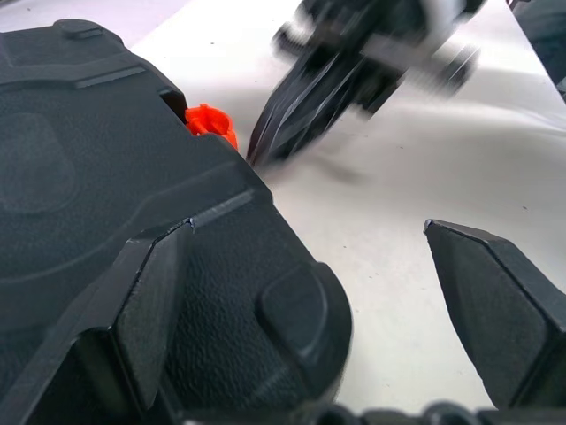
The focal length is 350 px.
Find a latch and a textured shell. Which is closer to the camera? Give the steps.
Latch: at (210, 121), depth ≈ 16.5 cm
Textured shell: at (97, 168), depth ≈ 13.7 cm
Depths: 13.7 < 16.5
Answer: textured shell
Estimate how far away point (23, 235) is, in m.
0.115
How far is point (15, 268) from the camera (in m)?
0.109
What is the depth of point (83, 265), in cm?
11.0
